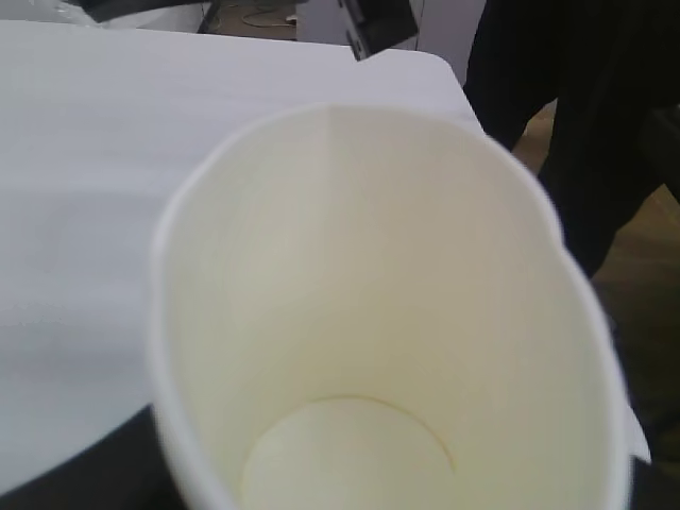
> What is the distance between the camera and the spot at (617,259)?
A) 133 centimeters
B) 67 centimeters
A
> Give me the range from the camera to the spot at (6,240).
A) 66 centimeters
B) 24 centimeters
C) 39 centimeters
B
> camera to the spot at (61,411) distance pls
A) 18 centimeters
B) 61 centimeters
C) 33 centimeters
A
